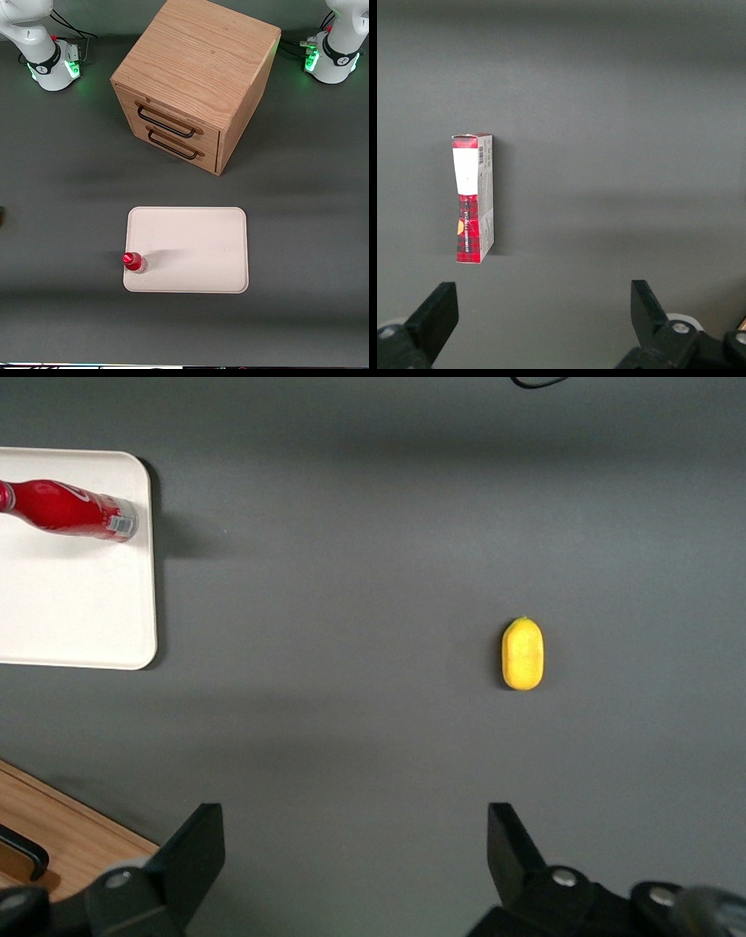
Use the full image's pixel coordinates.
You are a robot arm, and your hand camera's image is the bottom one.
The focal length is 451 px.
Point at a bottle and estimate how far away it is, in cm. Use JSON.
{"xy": [69, 508], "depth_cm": 44.5}
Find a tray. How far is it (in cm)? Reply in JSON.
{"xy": [70, 611], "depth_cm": 57.7}
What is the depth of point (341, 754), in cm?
59.6
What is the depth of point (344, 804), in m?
0.61
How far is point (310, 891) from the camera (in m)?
0.63
